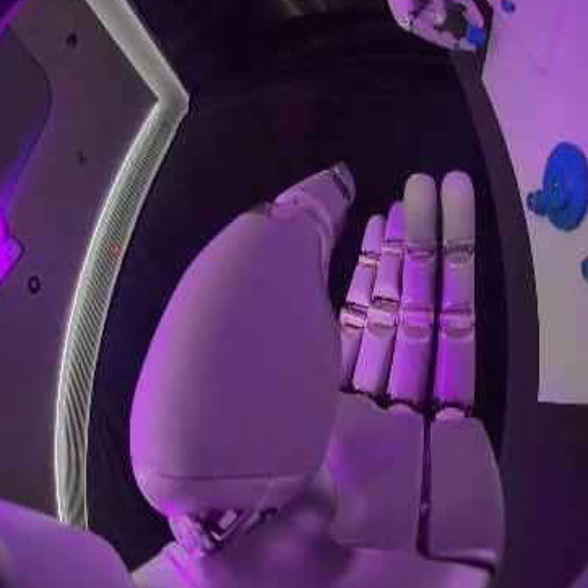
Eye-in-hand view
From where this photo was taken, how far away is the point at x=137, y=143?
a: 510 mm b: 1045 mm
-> b
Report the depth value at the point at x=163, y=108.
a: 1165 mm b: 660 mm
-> a
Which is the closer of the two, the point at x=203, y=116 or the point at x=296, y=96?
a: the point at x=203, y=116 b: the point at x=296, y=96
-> b
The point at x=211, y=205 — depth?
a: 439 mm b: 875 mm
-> b
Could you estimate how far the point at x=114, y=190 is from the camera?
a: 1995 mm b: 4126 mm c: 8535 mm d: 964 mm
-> d
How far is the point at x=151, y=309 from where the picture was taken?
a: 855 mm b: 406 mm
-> a
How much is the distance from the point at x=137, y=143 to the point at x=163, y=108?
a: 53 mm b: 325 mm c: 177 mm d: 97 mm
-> b
